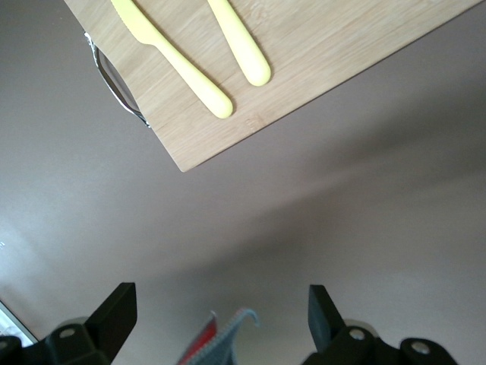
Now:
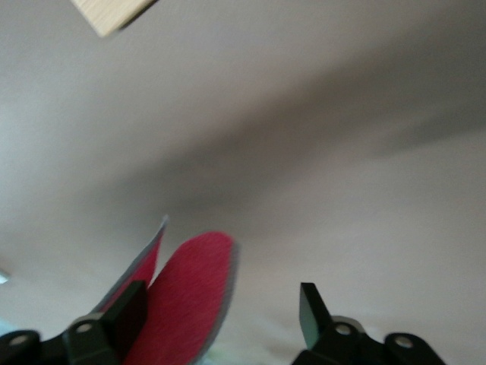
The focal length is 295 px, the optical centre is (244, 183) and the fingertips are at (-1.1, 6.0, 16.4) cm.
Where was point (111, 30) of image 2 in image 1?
[189, 168]
